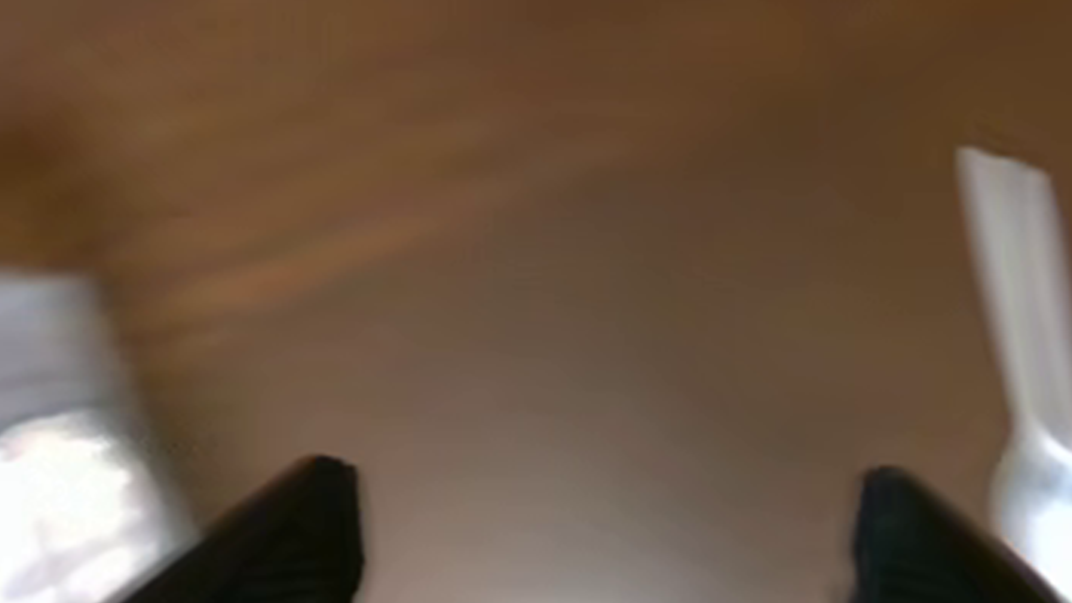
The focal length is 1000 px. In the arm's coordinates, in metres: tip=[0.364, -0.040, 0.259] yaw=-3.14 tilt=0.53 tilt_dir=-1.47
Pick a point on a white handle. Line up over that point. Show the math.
White handle: pixel (1009, 191)
Spot straight below the gripper: (644, 345)
Gap right in the picture ≈ 0.133 m
Gap up in the picture ≈ 0.058 m
Picture right, in the arm's axes = (cos(yaw), sin(yaw)) = (cos(-3.14), sin(-3.14)) = (-1.000, -0.002)
Picture up, in the arm's axes = (-sin(yaw), cos(yaw)) = (0.002, -1.000)
Move = gap right × picture right + gap up × picture up = 0.133 × (-1.000, -0.002) + 0.058 × (0.002, -1.000) = (-0.133, -0.058) m
Goal = tip + move = (0.364, -0.040) + (-0.133, -0.058) = (0.231, -0.098) m
Length of the move = √((-0.133)² + (-0.058)²) = 0.145 m
Lined up before moving (within 0.02 m)? 0.145 ≥ 0.02, so no
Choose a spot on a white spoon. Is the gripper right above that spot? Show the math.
White spoon: pixel (1070, 515)
Spot straight below the gripper: (644, 345)
Gap right in the picture ≈ 0.152 m
Gap up in the picture ≈ -0.058 m
Picture right, in the arm's axes = (cos(yaw), sin(yaw)) = (cos(-3.14), sin(-3.14)) = (-1.000, -0.002)
Picture up, in the arm's axes = (-sin(yaw), cos(yaw)) = (0.002, -1.000)
Move = gap right × picture right + gap up × picture up = 0.152 × (-1.000, -0.002) + (-0.058) × (0.002, -1.000) = (-0.152, 0.058) m
Goal = tip + move = (0.364, -0.040) + (-0.152, 0.058) = (0.212, 0.018) m
Length of the move = √((-0.152)² + 0.058²) = 0.163 m
Lined up (within 0.02 m)? 0.163 ≥ 0.02, so no
